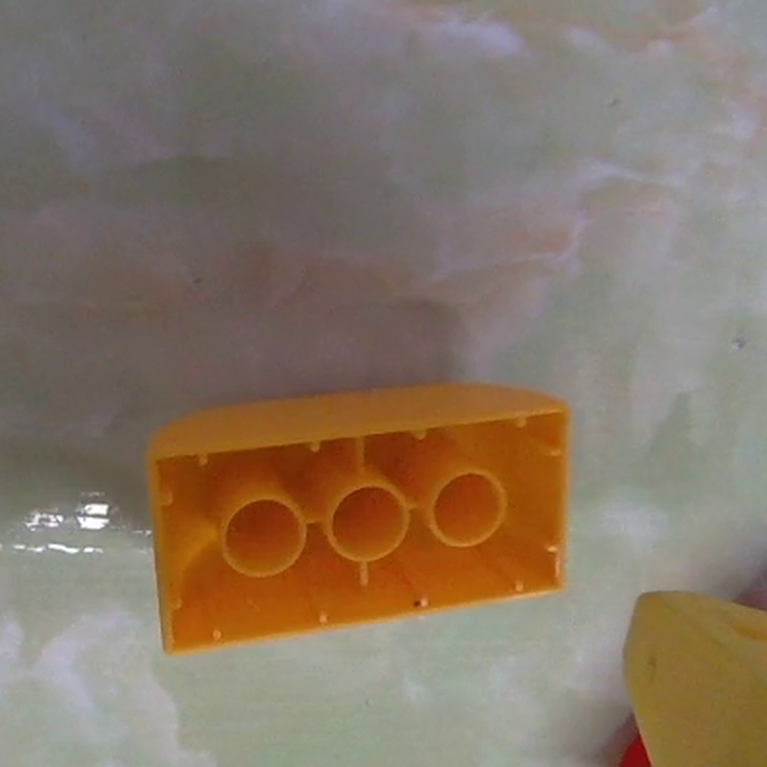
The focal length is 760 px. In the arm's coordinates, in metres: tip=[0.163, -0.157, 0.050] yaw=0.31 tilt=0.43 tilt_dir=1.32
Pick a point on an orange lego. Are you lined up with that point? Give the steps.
Orange lego: pixel (310, 514)
Where the gripper would land: (253, 523)
Offset right in the picture ≈ 0.009 m
Offset up in the picture ≈ 0.000 m
Picture right, in the arm's axes = (cos(yaw), sin(yaw)) = (cos(0.31), sin(0.31)) = (0.952, 0.305)
Picture up, in the arm's axes = (-sin(yaw), cos(yaw)) = (-0.305, 0.952)
Move = offset right · picture right + offset up · picture up = 0.009 · (0.952, 0.305) + 0.000 · (-0.305, 0.952) = (0.009, 0.003) m
Target = tip + move = (0.163, -0.157) + (0.009, 0.003) = (0.172, -0.154) m
Length of the move = √(0.009² + 0.003²) = 0.009 m
Lined up (within 0.02 m)? 0.009 < 0.02, so yes
